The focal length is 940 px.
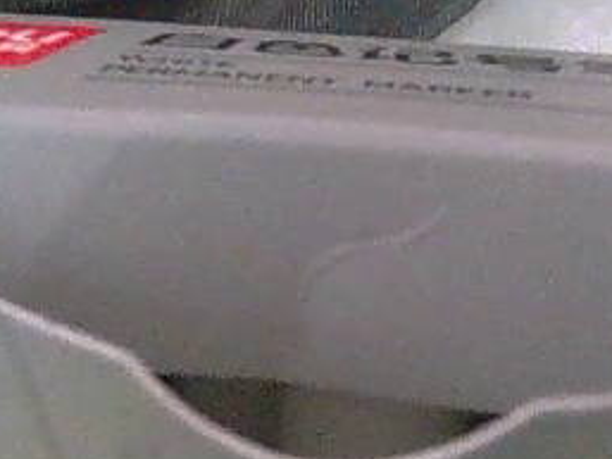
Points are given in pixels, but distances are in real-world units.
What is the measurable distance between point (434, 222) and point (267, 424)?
0.02m

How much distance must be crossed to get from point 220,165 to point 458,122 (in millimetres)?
15

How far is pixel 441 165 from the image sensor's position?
54 millimetres

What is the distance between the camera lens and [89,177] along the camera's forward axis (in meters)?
0.06

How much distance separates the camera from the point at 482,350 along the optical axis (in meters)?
0.06

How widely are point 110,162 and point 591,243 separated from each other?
29 millimetres

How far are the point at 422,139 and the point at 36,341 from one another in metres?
0.02

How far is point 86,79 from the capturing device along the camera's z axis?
6.4 centimetres

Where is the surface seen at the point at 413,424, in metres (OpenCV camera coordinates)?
(0.007, 0.012, 0.059)

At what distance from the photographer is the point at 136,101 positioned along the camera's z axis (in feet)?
0.19

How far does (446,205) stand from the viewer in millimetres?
54

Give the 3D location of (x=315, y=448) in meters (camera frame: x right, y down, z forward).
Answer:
(0.001, 0.014, 0.061)

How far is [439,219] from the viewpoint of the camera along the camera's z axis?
0.178 feet

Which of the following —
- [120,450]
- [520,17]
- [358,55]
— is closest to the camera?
[120,450]

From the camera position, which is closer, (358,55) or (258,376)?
(258,376)

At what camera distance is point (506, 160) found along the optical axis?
0.05 meters

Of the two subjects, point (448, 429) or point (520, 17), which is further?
point (520, 17)

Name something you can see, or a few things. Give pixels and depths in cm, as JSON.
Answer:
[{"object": "grey marker box", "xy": [408, 388], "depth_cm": 5.8}]
